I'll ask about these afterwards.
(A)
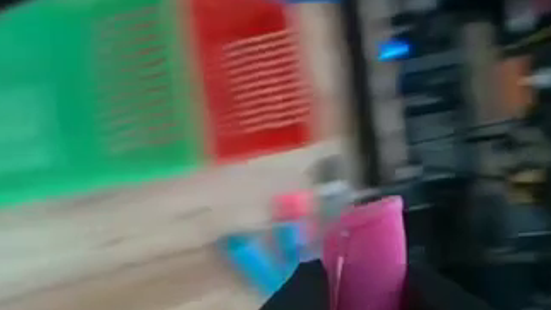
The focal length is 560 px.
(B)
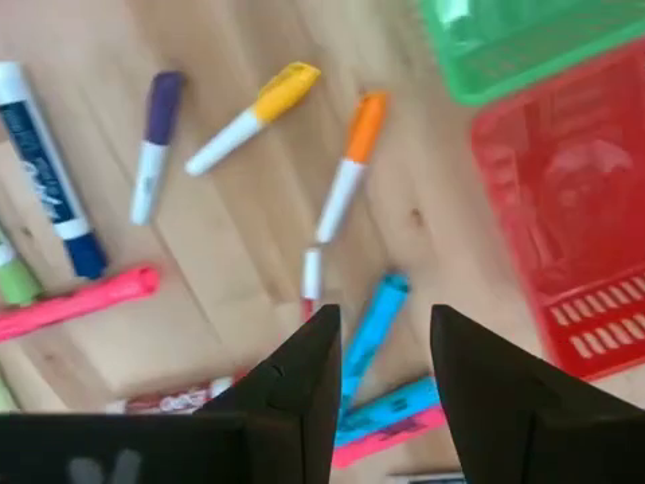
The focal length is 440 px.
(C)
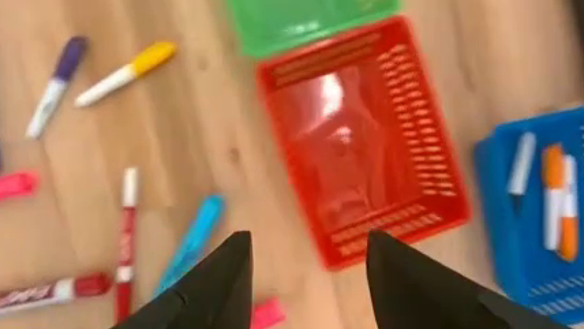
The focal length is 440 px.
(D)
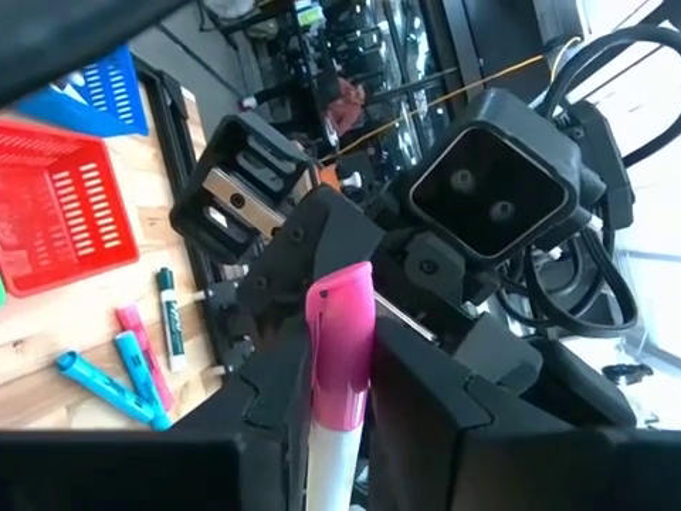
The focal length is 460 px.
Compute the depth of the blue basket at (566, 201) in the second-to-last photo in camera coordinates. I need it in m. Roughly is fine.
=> 0.37 m
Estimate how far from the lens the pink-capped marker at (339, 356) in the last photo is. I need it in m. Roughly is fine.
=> 0.10 m
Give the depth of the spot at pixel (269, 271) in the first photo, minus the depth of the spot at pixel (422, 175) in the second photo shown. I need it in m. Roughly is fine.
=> 0.21 m
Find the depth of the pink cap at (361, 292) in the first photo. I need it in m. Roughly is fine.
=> 0.10 m
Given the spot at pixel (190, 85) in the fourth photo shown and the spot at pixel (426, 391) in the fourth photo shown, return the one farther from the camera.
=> The spot at pixel (190, 85) in the fourth photo shown
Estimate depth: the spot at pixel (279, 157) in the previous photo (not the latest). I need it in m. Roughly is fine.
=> 0.36 m
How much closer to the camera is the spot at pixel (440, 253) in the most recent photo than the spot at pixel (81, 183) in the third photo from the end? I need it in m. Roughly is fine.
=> 0.07 m
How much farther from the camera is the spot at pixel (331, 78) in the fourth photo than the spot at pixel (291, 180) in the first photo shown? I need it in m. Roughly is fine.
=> 3.02 m
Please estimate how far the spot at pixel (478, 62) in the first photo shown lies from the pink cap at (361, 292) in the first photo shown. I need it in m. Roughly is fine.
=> 1.87 m
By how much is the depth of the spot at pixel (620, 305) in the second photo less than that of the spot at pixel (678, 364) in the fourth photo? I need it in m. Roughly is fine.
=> 3.36 m
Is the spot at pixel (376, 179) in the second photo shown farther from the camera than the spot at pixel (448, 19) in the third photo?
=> No
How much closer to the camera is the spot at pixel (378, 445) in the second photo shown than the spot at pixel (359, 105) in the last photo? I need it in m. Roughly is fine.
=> 3.32 m
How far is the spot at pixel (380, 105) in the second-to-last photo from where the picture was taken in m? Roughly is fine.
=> 0.36 m
